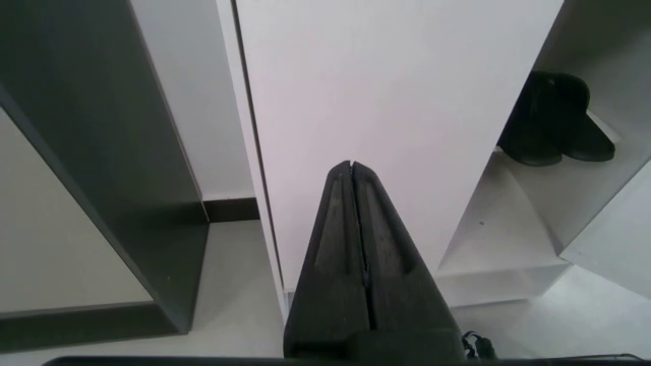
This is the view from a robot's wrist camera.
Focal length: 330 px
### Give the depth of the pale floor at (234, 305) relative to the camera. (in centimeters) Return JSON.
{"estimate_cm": 62.8}

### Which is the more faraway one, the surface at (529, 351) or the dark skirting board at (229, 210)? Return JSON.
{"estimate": "dark skirting board at (229, 210)"}

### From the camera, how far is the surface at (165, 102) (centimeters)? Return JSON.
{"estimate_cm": 53.8}

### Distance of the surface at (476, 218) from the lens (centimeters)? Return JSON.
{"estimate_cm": 59.2}

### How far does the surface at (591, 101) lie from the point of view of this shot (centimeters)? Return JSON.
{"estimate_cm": 46.9}

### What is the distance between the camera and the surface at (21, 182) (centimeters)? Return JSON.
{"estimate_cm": 29.8}

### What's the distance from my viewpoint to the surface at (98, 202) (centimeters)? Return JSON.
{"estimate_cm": 34.4}

